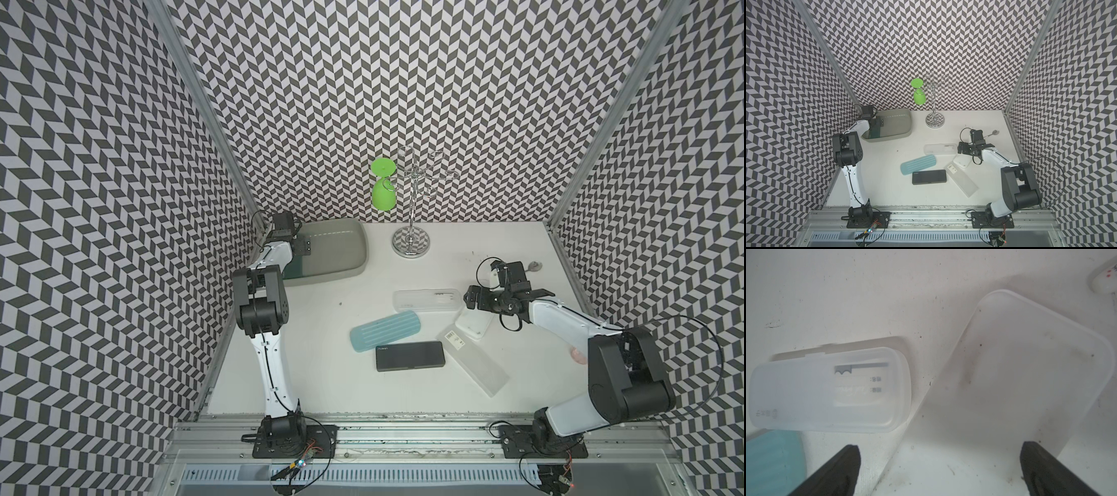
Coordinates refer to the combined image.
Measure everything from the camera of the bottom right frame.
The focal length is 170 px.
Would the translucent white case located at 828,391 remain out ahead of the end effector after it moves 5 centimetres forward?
Yes.
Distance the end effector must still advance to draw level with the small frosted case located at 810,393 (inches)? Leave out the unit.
3.3
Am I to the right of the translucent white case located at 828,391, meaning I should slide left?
Yes.
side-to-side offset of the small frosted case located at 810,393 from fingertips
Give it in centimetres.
left by 12.9
